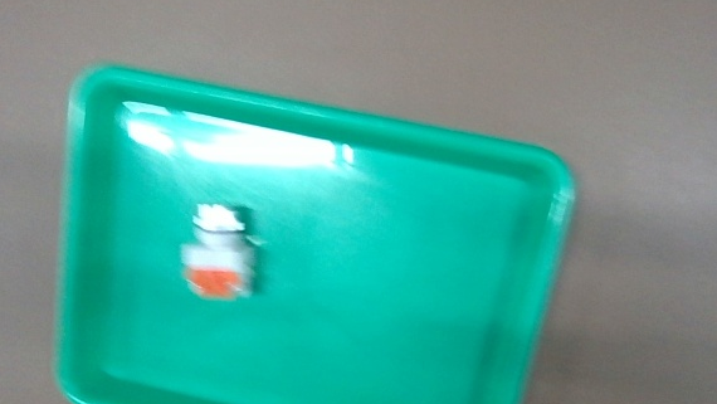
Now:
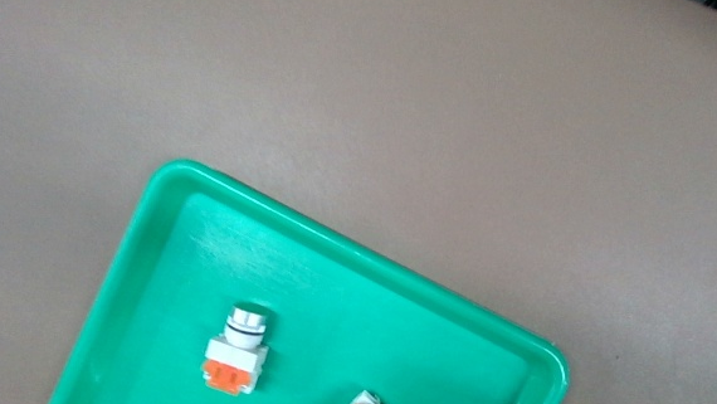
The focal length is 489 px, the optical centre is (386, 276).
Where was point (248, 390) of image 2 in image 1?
[244, 293]
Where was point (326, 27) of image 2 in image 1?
out of view
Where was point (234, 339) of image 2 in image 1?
[214, 243]
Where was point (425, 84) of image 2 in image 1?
out of view
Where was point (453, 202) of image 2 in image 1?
[397, 23]
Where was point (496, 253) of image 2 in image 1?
[460, 68]
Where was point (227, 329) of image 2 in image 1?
[203, 234]
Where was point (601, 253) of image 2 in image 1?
[580, 30]
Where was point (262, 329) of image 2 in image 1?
[240, 226]
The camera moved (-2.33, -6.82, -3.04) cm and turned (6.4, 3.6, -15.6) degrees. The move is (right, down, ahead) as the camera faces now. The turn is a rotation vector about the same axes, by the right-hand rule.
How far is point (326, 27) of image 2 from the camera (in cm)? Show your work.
Match in image 1: out of view, so can't triangulate
Depth by eye ≈ 35.7 cm
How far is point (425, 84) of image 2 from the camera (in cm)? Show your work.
Match in image 1: out of view, so can't triangulate
Depth by eye ≈ 35.7 cm
